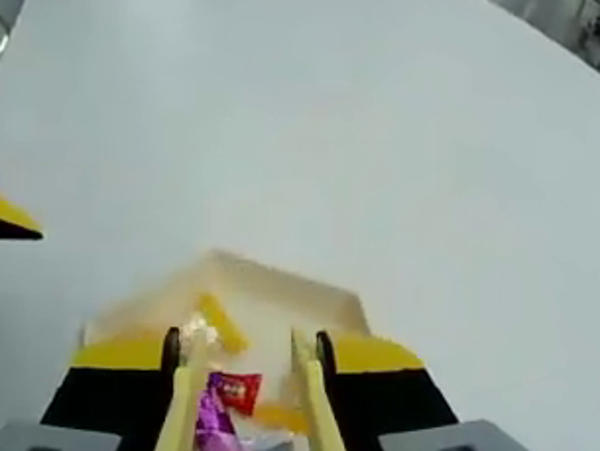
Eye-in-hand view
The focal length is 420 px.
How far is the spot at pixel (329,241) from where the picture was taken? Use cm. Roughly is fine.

The spot at pixel (329,241) sits about 38 cm away.

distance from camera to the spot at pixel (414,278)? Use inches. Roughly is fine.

Roughly 14 in from the viewpoint.

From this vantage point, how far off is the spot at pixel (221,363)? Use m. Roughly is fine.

0.29 m.

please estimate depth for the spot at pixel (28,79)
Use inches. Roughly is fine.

Somewhere near 20 in.

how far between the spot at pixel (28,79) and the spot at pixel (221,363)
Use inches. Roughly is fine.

It's about 20 in.

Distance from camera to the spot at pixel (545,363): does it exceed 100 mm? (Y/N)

Y.

